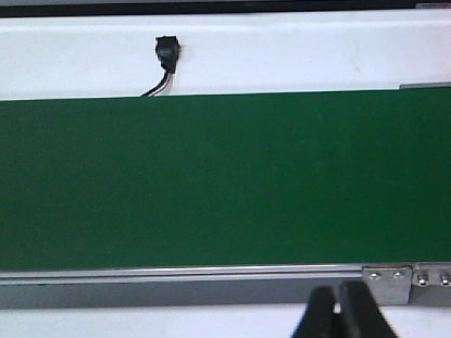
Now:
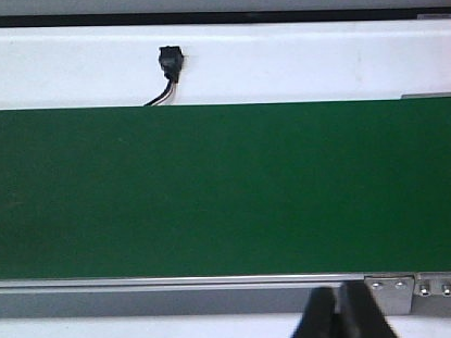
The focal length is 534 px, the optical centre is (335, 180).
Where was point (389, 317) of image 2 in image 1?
[387, 309]
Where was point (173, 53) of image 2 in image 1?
[170, 43]
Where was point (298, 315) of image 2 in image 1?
[297, 309]
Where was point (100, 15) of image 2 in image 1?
[96, 5]
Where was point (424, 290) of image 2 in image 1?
[422, 280]
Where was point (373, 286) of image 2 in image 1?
[371, 277]
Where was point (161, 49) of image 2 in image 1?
[158, 39]
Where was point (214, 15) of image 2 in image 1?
[211, 5]
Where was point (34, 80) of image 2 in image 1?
[30, 71]
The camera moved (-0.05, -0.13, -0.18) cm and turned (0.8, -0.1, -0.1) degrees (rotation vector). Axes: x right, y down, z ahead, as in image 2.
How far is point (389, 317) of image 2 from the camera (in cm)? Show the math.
Match in image 1: (387, 309)
Lens distortion: small
With the camera's turn undone = (387, 309) rotated by (-0.8, 0.1, 0.1) degrees = (388, 317)
Shift in x = 388 - 389 = -1 px, too small to triangulate
Depth: about 40.1 cm
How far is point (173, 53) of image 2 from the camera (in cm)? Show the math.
Match in image 1: (170, 43)
Lens distortion: small
With the camera's turn undone = (170, 43) rotated by (-0.8, 0.1, 0.1) degrees = (172, 51)
Shift in y = 51 - 53 = -2 px, too small to triangulate
Depth: about 54.6 cm
